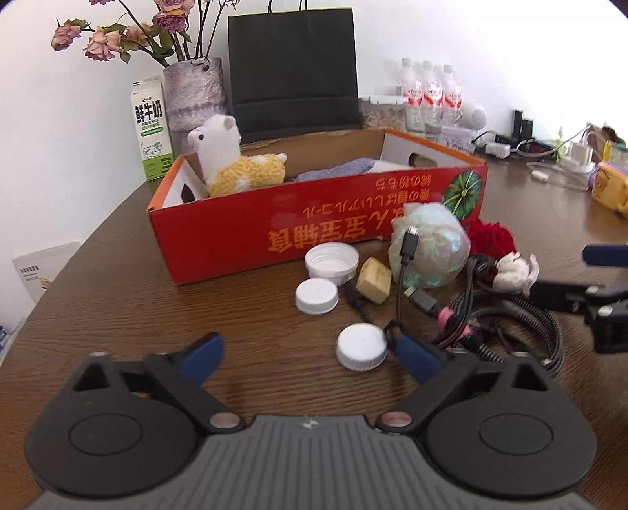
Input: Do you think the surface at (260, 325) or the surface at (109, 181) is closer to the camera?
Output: surface at (260, 325)
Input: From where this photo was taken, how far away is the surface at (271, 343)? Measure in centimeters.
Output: 17.8
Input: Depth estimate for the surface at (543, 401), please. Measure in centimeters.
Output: 5.2
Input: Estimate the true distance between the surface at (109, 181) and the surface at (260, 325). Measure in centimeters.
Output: 72.7
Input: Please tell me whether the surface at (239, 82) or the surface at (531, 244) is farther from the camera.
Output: surface at (239, 82)
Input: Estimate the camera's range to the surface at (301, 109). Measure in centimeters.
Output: 53.0
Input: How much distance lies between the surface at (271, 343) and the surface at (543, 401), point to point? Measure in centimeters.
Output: 15.3
